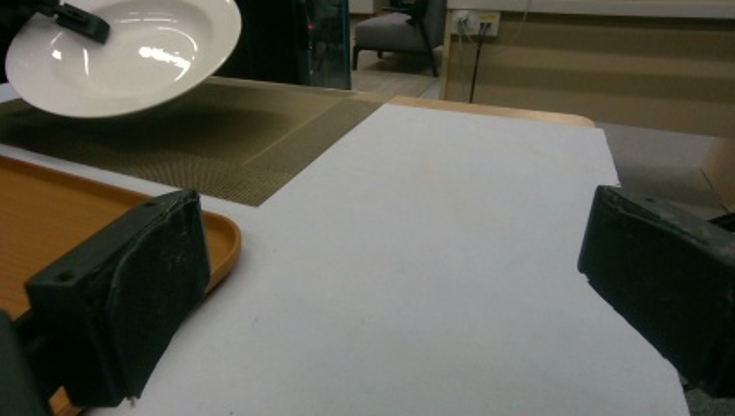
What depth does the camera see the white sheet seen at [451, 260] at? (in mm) 213 mm
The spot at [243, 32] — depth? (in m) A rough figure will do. 1.40 m
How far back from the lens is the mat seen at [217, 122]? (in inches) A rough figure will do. 16 in
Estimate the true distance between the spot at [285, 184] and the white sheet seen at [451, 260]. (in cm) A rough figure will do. 15 cm
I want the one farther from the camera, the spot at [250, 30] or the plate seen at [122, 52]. The spot at [250, 30]
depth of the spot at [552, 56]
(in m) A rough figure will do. 1.34 m
